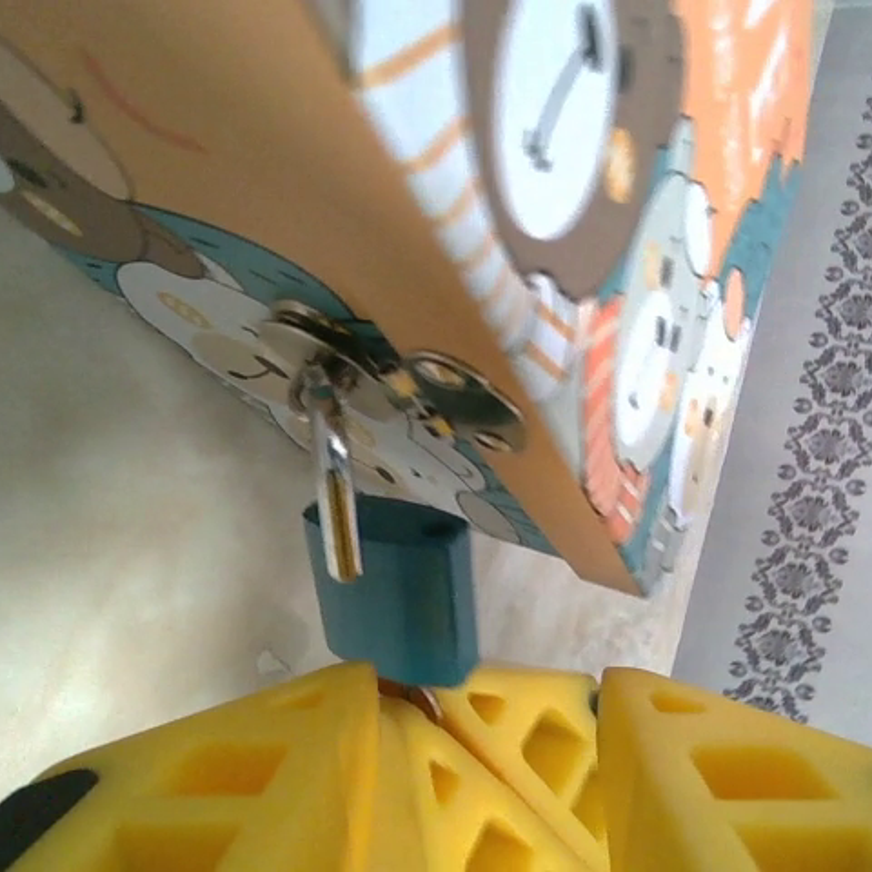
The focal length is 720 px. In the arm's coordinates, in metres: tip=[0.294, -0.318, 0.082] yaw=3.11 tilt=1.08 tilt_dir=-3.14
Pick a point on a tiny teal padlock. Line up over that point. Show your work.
Tiny teal padlock: at (389, 602)
Going straight down, the gripper lands at: (394, 664)
Gap right in the image ≈ 0.003 m
Gap up in the image ≈ 0.008 m
Image right, in the arm's axes = (cos(yaw), sin(yaw)) = (cos(3.11), sin(3.11)) = (-1.000, 0.032)
Image up, in the arm's axes = (-sin(yaw), cos(yaw)) = (-0.032, -1.000)
Move = gap right × image right + gap up × image up = 0.003 × (-1.000, 0.032) + 0.008 × (-0.032, -1.000) = (-0.003, -0.008) m
Target = tip + move = (0.294, -0.318) + (-0.003, -0.008) = (0.291, -0.326) m
Length of the move = √((-0.003)² + (-0.008)²) = 0.009 m
Lined up before moving (within 0.02 m)? 0.009 < 0.02, so yes
